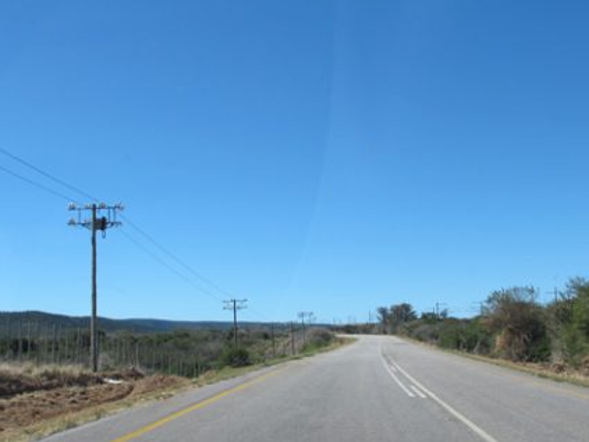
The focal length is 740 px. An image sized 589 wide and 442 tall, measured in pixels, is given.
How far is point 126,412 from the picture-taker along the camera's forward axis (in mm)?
16658

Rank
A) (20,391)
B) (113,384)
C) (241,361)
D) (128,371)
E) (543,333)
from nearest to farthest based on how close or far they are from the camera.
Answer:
(20,391) → (113,384) → (128,371) → (543,333) → (241,361)

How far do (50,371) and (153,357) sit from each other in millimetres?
26332

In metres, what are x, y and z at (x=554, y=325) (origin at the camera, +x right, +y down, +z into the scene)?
(15.67, 6.29, 43.99)

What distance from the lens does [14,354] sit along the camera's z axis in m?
36.3

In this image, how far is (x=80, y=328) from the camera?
47.0 metres

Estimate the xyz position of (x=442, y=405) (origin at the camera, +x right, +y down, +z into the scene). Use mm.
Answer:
(3267, 4069, 16267)

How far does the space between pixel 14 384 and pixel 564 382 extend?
763 inches

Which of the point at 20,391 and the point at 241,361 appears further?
the point at 241,361

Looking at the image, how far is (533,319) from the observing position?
53.5 metres

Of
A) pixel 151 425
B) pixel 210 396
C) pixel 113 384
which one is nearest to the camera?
pixel 151 425

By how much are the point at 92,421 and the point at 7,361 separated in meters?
19.1

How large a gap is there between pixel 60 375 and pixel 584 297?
77.1ft

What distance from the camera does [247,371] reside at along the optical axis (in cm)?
3610

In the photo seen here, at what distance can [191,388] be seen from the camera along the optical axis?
81.8ft

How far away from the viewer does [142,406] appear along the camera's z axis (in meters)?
18.0

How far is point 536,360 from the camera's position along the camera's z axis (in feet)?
160

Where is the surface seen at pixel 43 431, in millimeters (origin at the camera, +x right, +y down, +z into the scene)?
(-4406, 3707, 13299)

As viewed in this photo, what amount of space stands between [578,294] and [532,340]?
62.1 ft

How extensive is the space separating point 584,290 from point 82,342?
1266 inches

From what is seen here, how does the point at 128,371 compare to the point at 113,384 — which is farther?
the point at 128,371

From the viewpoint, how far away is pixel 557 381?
2482cm

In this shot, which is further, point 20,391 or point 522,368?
point 522,368
